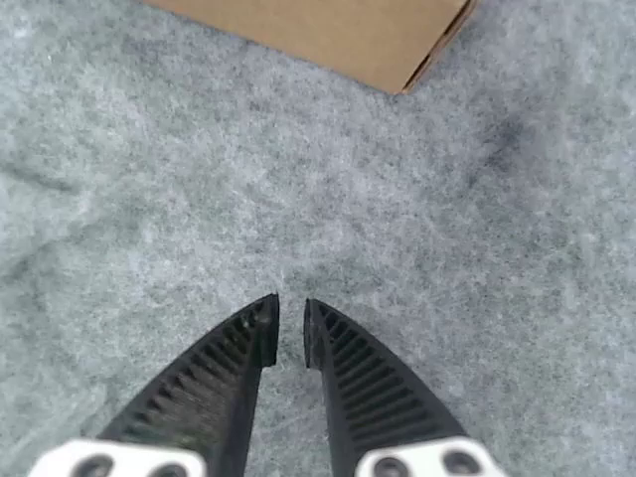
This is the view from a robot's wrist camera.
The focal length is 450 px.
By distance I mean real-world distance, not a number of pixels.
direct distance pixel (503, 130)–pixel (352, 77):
5.5 cm
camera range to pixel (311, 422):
14.0 cm
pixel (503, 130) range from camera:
15.5 cm
